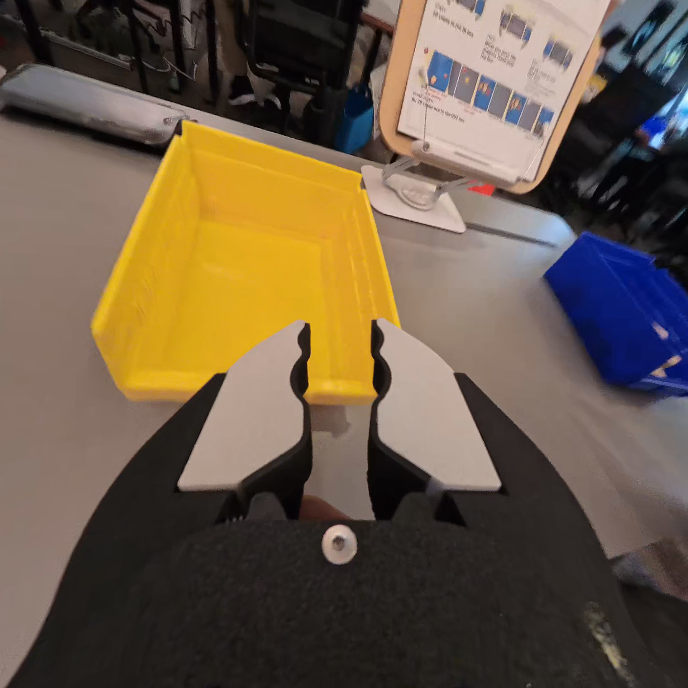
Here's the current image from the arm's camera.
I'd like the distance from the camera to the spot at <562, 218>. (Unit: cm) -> 295.9
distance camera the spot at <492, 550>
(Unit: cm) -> 4.8
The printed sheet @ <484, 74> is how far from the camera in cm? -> 41.9
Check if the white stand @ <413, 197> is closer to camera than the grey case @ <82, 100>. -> No
